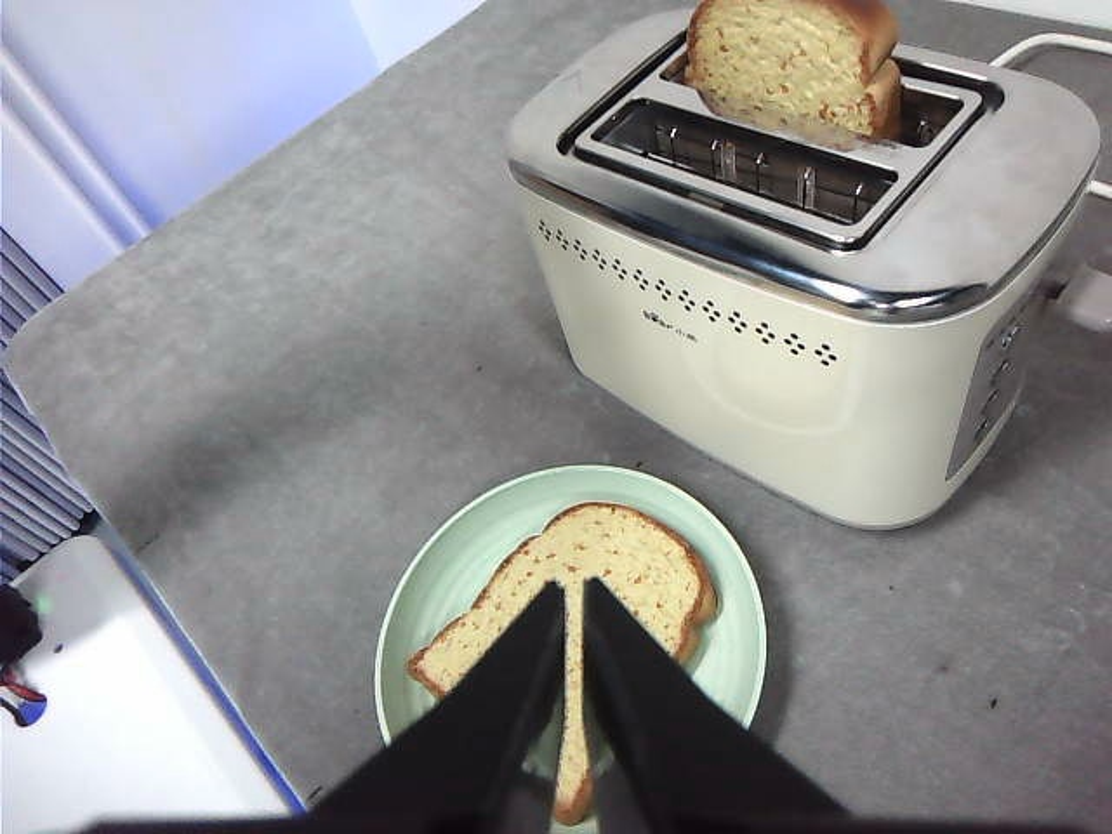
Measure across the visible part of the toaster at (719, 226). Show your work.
Physical span ~ 24.4 cm
Edge pixels: (509, 157), (1030, 330)
Apparent span = sqrt((1030 - 509)**2 + (330 - 157)**2) = 549 px
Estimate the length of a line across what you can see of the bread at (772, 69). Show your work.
Physical span ~ 10.6 cm
Edge pixels: (687, 69), (899, 69)
Apparent span = 899 - 687 = 212 px
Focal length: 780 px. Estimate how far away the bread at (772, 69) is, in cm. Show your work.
Depth = focal length * physical span / apparent span = 780 * 10.6 / 212 = 39.0 cm
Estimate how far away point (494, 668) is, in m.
0.091
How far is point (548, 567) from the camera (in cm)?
42.7
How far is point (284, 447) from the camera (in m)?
0.552
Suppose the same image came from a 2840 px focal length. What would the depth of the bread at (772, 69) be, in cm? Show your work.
Depth = focal length * physical span / apparent span = 2840 * 10.6 / 212 = 142.0 cm
